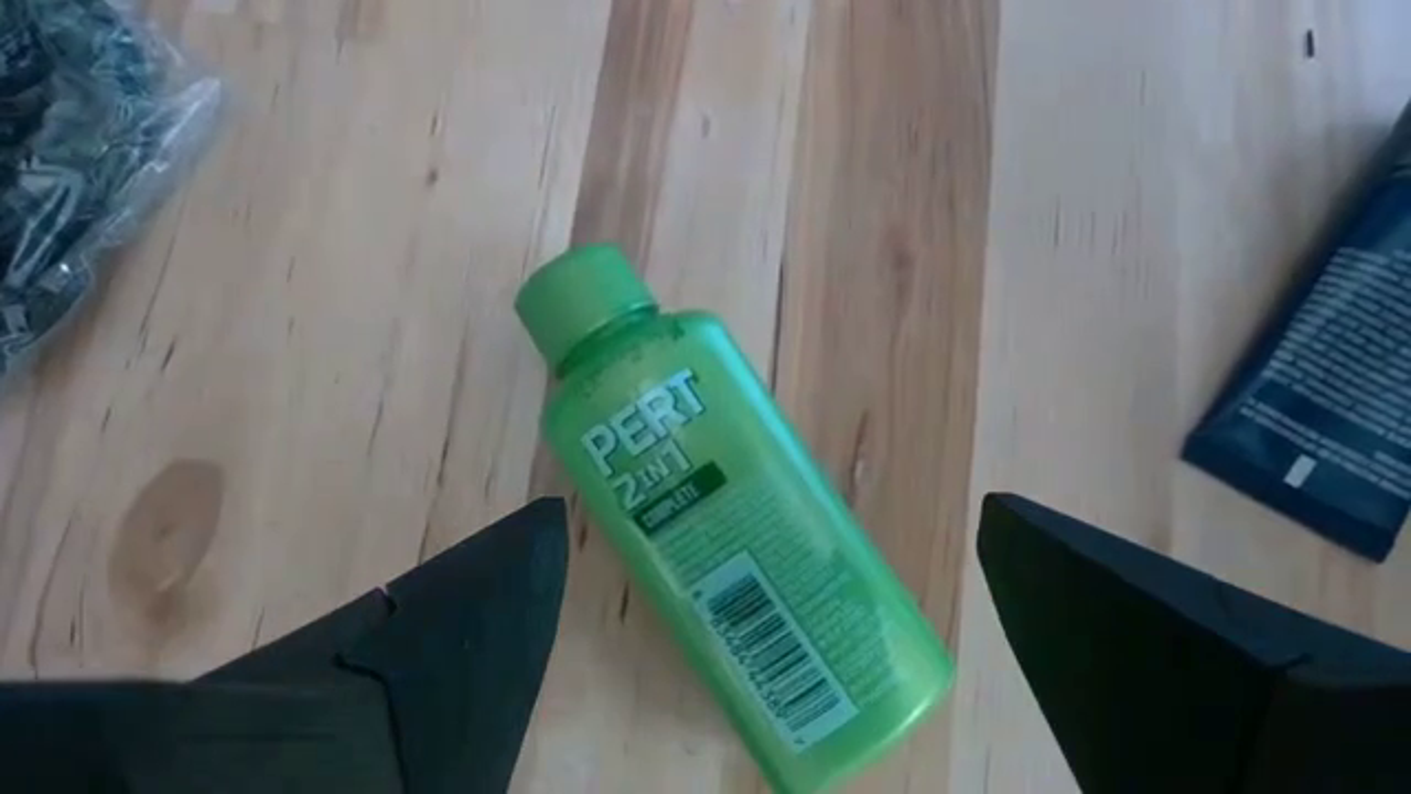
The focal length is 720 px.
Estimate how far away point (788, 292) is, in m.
0.147
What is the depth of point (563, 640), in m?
0.132
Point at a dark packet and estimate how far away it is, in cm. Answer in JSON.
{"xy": [1323, 376], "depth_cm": 14.1}
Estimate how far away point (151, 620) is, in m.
0.127
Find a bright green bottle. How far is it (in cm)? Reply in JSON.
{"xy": [717, 550], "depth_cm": 11.2}
